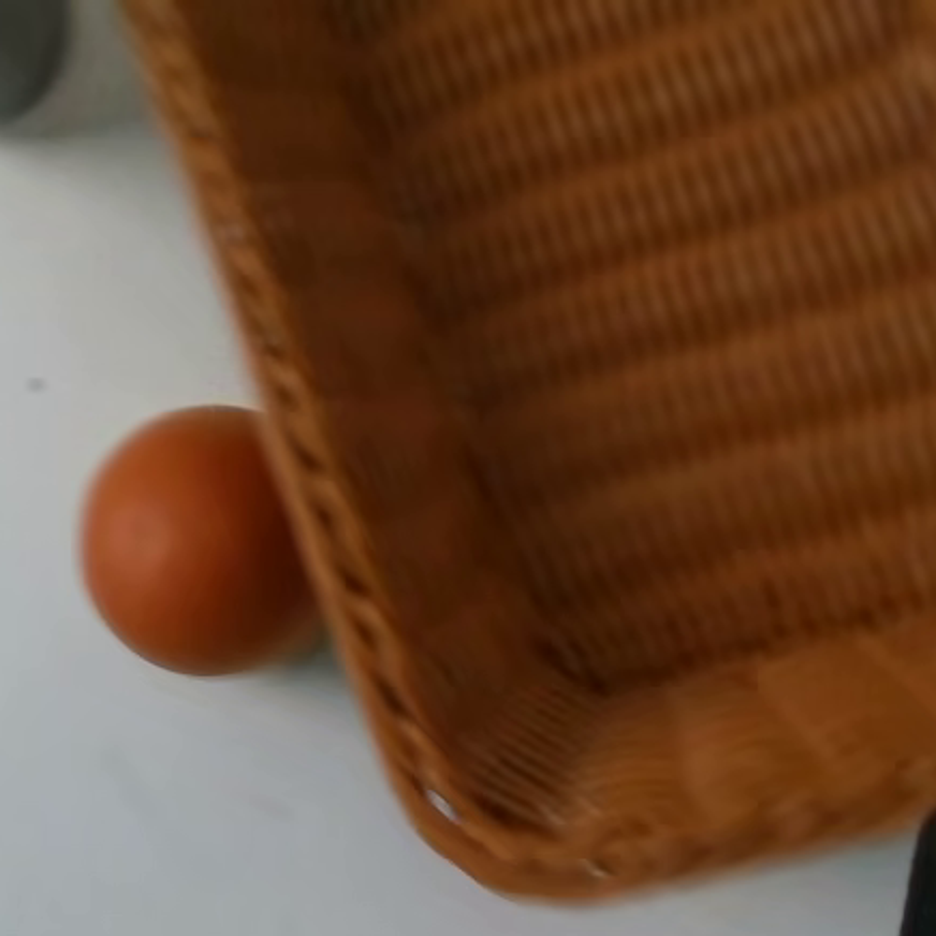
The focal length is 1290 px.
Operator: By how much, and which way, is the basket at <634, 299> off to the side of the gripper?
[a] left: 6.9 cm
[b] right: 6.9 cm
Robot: b
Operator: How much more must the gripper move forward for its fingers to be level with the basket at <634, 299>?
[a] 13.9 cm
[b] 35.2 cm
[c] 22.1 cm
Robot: c
